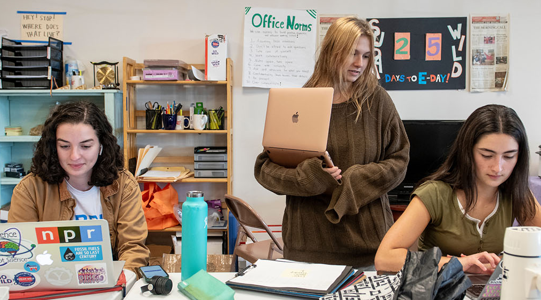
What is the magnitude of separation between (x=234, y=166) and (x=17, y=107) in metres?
1.59

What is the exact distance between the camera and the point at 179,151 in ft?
10.5

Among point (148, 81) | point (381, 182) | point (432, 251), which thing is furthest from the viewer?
point (148, 81)

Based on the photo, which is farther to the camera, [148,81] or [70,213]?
[148,81]

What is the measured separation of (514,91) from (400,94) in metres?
0.80

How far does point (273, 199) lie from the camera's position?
3.18m

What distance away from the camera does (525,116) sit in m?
2.97

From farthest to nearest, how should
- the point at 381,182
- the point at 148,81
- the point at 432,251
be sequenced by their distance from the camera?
the point at 148,81 > the point at 381,182 > the point at 432,251

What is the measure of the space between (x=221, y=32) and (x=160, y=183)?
1.13 metres

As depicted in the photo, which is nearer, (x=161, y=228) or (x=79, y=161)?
(x=79, y=161)

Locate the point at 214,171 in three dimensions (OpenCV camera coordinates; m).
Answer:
(-0.37, 0.14, 3.00)

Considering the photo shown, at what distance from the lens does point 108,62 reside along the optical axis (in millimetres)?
3158

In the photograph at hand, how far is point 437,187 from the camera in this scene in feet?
4.50

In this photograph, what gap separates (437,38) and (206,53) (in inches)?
62.6

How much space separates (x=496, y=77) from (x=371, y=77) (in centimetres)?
183

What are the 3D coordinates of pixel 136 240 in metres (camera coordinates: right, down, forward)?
(-0.46, 0.31, 1.59)

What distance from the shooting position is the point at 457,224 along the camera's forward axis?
1332 mm

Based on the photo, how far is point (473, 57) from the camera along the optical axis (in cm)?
295

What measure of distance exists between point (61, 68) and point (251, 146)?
4.55 feet

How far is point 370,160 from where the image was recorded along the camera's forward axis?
1.58 metres

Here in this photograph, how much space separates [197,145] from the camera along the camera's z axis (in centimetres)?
320

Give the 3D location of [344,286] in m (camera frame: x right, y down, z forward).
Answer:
(0.18, 0.34, 1.09)

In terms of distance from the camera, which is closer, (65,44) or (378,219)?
(378,219)
